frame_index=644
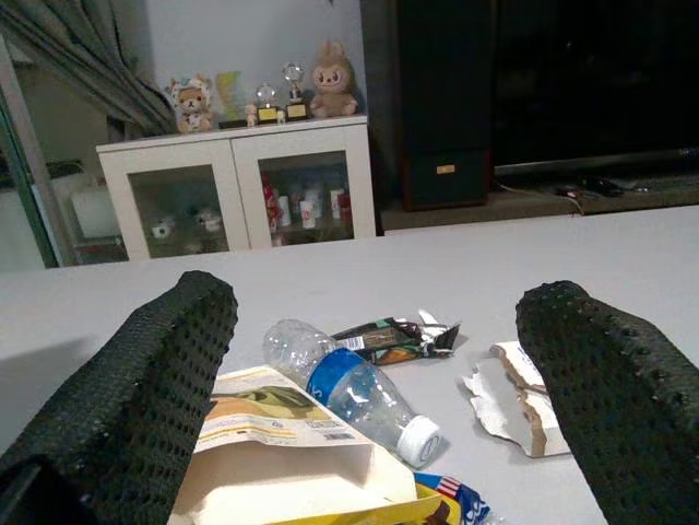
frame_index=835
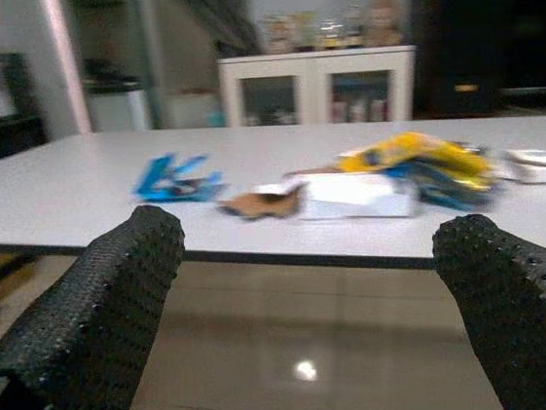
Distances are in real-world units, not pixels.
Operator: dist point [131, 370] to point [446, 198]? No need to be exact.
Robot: 19 in.
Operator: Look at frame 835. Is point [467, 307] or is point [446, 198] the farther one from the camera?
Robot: Point [446, 198].
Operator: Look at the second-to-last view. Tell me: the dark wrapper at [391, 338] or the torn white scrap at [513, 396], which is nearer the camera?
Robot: The torn white scrap.
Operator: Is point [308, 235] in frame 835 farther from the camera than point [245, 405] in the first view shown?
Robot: Yes.
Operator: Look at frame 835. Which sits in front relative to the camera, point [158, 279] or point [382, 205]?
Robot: Point [158, 279].
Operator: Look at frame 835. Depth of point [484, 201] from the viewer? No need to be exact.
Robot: 20 in.
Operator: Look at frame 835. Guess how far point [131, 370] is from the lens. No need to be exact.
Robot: 3 in.
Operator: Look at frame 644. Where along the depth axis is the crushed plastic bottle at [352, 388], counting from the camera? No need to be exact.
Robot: 11 in.
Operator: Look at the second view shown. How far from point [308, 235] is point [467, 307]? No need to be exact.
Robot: 14 in.
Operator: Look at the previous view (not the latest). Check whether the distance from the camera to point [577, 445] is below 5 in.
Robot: Yes.
